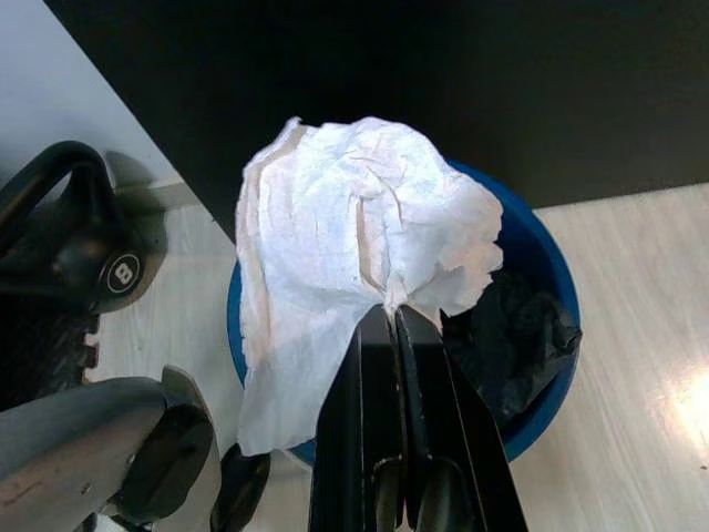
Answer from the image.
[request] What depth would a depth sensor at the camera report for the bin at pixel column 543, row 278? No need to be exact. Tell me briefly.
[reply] 0.38 meters from the camera.
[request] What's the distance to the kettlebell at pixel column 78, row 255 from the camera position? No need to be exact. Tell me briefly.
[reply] It's 0.60 meters away.
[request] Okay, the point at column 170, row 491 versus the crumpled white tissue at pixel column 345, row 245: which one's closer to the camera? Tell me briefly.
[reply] The crumpled white tissue at pixel column 345, row 245, by the look of it.
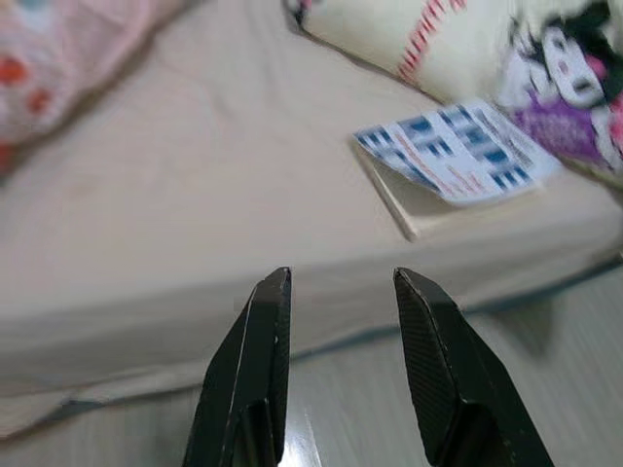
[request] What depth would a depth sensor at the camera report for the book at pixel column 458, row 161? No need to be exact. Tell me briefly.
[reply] 0.47 meters from the camera.
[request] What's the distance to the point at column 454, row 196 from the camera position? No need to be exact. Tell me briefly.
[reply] It's 0.43 meters away.
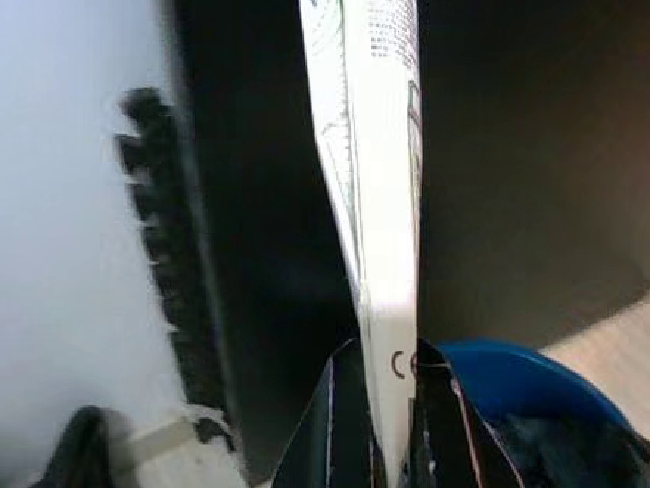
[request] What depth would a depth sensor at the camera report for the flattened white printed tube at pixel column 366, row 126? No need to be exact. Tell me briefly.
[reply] 0.08 meters from the camera.
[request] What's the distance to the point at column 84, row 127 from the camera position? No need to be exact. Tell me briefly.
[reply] It's 0.50 meters away.
